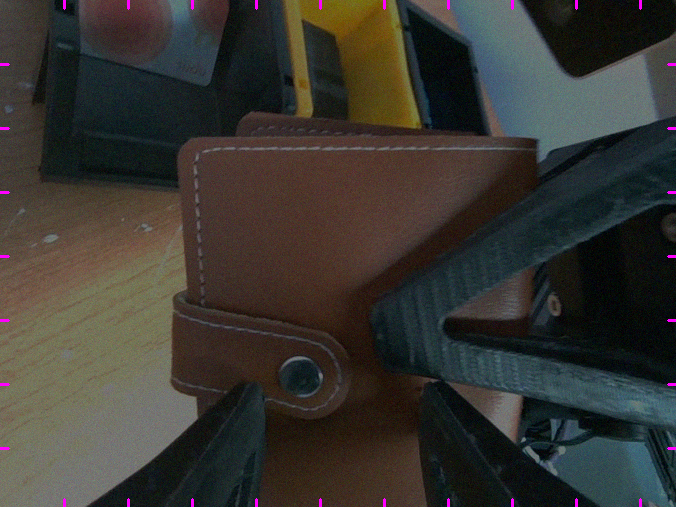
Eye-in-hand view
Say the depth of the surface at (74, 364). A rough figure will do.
about 21 centimeters

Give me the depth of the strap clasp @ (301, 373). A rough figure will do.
about 9 centimeters

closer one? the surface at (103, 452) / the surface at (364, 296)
the surface at (364, 296)

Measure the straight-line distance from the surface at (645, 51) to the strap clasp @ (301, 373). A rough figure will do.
about 12 centimeters

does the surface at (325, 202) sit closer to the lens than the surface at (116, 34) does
yes

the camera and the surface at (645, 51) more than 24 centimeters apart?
no

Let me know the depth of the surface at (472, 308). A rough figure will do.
about 9 centimeters

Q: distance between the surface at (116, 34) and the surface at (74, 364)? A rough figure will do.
about 19 centimeters

